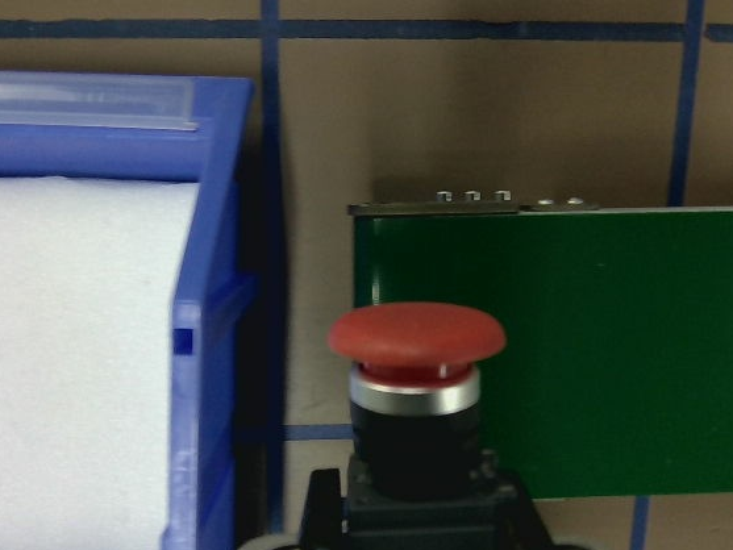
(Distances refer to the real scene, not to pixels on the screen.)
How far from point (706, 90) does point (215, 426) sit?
1.092 ft

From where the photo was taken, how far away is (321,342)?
37.4 centimetres

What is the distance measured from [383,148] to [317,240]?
66mm

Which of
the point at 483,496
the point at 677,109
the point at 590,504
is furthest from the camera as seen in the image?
the point at 590,504

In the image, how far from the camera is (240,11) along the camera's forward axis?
340 millimetres

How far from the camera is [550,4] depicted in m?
0.342

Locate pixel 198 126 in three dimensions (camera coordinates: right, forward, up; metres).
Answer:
(-0.078, 0.286, 0.069)

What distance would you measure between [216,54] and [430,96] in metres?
0.122

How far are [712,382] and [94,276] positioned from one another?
330 mm

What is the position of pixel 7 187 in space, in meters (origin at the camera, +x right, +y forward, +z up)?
(-0.189, 0.325, 0.046)

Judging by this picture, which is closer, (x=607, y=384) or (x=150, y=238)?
(x=607, y=384)

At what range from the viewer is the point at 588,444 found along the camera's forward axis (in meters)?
0.313

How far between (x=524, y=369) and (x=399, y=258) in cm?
8.5

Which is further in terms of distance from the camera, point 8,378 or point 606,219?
point 8,378

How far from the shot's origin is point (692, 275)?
29.9 centimetres

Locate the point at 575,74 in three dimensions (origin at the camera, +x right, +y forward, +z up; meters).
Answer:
(0.119, 0.349, 0.115)

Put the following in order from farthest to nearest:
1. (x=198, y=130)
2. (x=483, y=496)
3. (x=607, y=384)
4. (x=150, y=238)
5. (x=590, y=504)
(x=590, y=504) → (x=150, y=238) → (x=607, y=384) → (x=198, y=130) → (x=483, y=496)

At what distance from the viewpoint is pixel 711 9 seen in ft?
1.128

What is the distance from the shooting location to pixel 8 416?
0.345 meters

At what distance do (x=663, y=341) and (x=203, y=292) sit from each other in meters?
0.225

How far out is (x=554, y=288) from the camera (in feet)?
0.979

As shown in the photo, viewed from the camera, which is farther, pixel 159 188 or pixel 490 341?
pixel 159 188

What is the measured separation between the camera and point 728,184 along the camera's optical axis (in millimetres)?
361
